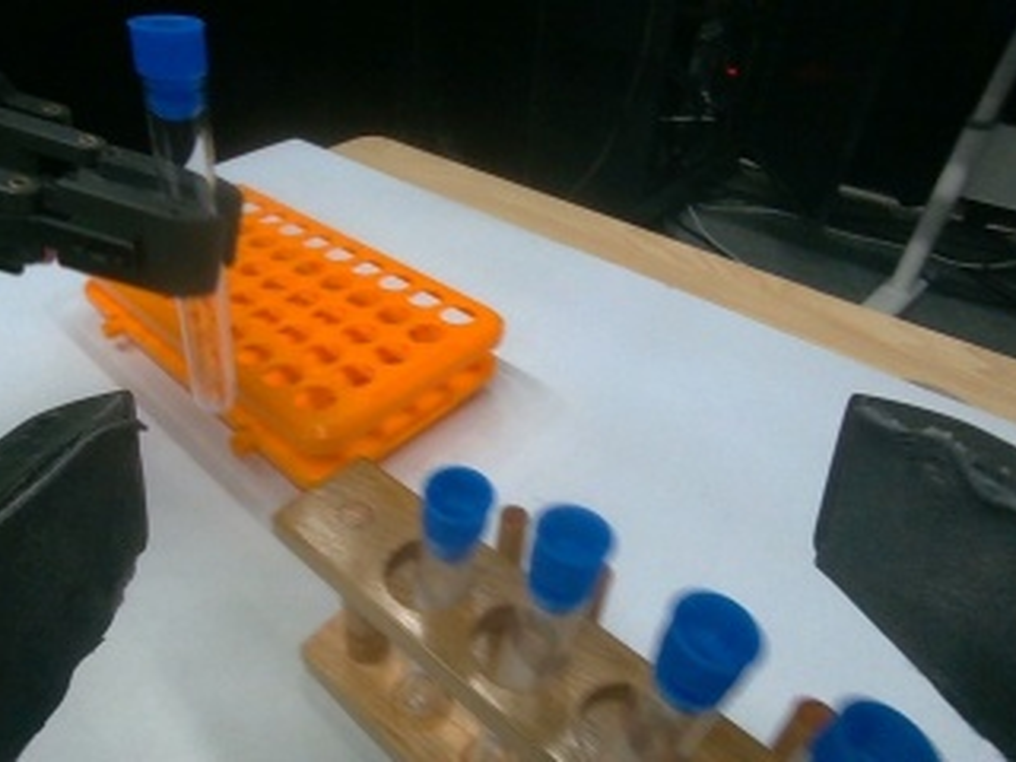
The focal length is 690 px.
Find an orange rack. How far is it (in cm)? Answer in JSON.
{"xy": [366, 341], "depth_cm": 33.5}
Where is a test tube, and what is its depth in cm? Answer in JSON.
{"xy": [163, 33], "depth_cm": 15.2}
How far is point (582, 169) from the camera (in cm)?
161.7
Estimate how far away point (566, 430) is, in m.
0.34
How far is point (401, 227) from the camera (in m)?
0.52
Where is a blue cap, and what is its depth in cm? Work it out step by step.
Location: (709, 639)
Endpoints: (661, 695), (737, 605)
Size in the image = √((737 − 661)² + (695 − 605)²) = 118 px
True size ≈ 2.2 cm
Depth = focal length × true size ÷ size in the image = 690 × 2.2 ÷ 118 = 12.9 cm
